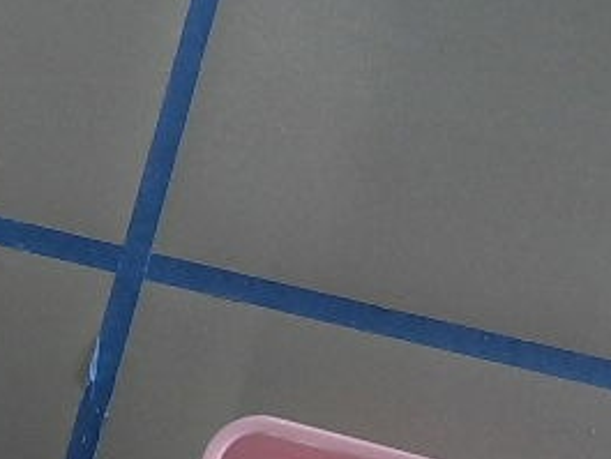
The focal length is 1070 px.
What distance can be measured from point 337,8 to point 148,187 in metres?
0.10

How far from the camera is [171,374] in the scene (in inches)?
14.41

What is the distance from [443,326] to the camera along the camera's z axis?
37.3cm

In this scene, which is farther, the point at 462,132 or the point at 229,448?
the point at 462,132

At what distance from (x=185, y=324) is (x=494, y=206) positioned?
11.8cm

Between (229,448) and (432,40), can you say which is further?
(432,40)

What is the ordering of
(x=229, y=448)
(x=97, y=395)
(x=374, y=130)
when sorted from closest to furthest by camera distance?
(x=229, y=448) < (x=97, y=395) < (x=374, y=130)

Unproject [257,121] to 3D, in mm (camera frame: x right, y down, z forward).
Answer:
(-18, -39, 389)

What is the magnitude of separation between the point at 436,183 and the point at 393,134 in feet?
0.08

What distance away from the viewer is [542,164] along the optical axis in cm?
38.9

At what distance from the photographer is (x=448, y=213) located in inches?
15.09

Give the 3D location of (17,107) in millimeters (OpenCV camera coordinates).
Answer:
(-105, -44, 387)

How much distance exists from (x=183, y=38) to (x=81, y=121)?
0.05 metres

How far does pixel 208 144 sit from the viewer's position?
386mm

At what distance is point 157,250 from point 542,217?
0.14 meters

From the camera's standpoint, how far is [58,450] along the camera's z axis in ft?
1.18

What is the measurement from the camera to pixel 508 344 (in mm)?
373

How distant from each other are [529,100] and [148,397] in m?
0.17

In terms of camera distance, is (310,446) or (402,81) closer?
(310,446)

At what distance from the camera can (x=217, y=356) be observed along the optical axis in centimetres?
36.8

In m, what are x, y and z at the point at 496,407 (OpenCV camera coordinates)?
(0.066, 0.061, 0.367)

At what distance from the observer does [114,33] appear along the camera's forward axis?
0.40 metres

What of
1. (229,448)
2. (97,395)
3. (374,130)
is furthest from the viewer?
(374,130)
